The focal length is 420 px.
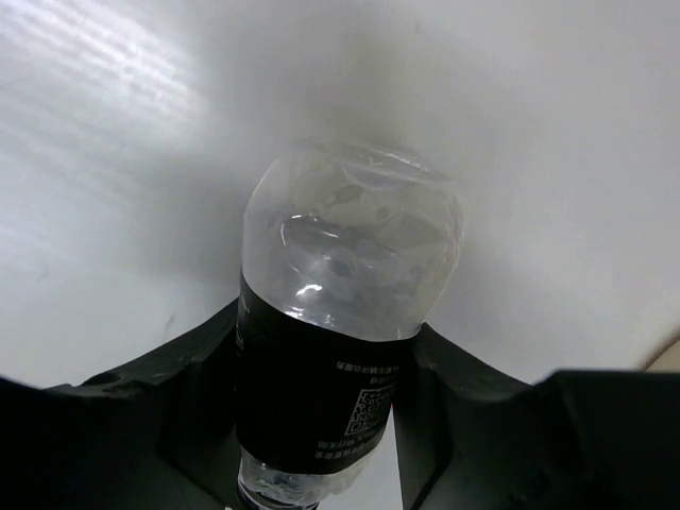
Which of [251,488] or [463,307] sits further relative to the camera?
[463,307]

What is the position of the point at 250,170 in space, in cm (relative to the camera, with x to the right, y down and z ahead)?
(-3.0, -3.0, 14.1)

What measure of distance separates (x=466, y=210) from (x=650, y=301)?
120mm

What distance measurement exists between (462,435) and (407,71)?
0.392ft

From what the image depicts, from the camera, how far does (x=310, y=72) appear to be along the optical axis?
133mm

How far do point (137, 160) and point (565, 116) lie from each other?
0.155 metres

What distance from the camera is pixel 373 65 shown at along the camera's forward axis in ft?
0.447

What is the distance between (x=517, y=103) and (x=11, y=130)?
0.166m

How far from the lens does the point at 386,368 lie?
10.5 centimetres

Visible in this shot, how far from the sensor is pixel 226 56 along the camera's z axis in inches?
4.98

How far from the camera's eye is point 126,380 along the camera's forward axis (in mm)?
70

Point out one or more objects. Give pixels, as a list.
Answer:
- black-labelled bottle [350, 256]

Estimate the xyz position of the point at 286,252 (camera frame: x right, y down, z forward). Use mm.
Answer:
(-14, -2, 106)

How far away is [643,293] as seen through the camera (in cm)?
20.3

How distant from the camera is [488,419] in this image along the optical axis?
0.162 ft

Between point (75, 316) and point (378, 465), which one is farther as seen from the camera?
point (378, 465)

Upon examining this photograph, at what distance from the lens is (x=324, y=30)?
129 mm

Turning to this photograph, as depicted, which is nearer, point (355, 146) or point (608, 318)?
point (355, 146)
